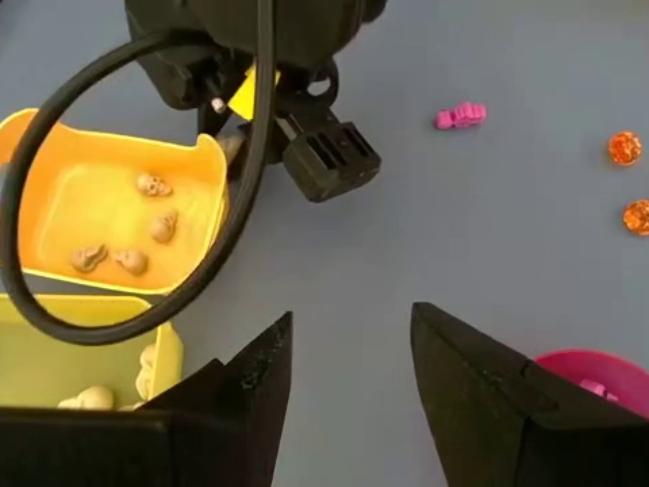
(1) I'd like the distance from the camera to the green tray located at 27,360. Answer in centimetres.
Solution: Roughly 27.8 cm
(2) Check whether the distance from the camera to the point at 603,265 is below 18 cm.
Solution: No
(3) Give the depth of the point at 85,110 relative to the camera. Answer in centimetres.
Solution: Roughly 33.9 cm
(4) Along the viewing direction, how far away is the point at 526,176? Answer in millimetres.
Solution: Roughly 325 mm
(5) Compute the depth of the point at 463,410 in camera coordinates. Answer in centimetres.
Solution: Roughly 7.7 cm
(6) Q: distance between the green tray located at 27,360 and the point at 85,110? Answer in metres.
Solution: Roughly 0.194 m
